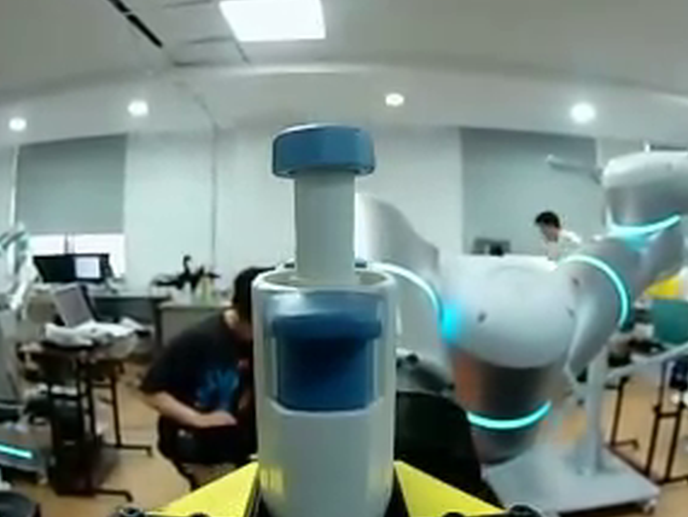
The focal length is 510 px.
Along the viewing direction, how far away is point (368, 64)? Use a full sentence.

Along the camera's viewing axis, point (368, 64) is 3.71 metres out.

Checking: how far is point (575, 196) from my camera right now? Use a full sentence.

In this image, the depth of point (575, 196) is roughly 5.46 metres.

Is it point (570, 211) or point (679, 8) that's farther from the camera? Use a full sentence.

In terms of distance to the camera, between point (570, 211) and point (679, 8) the larger belongs to point (570, 211).

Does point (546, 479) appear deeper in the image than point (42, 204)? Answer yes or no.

no

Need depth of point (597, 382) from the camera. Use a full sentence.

Point (597, 382) is at a depth of 2.24 metres.

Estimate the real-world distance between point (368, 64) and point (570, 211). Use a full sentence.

The actual distance between point (368, 64) and point (570, 211) is close to 3.11 metres.

